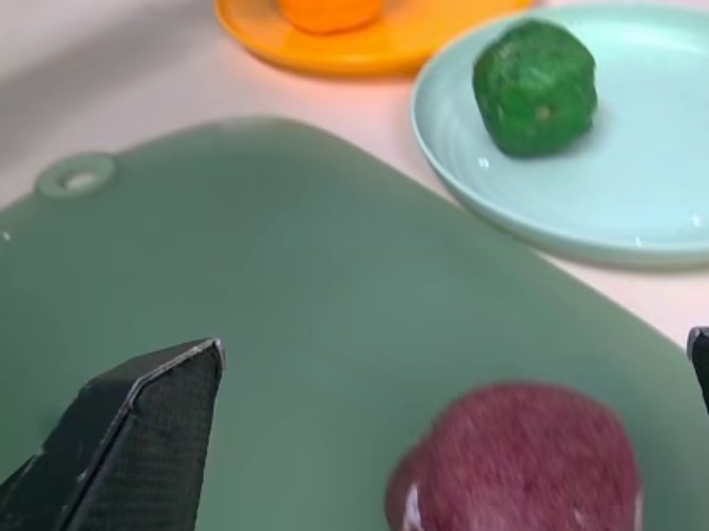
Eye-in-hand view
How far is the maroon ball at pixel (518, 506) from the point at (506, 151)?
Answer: I'd say 19.8 cm.
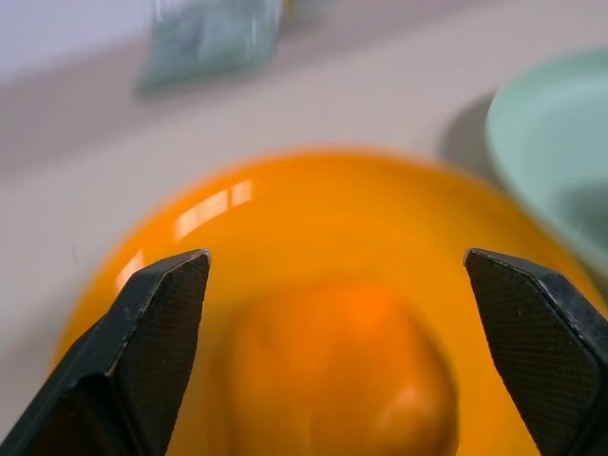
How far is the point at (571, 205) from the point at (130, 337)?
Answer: I'd say 20.1 cm.
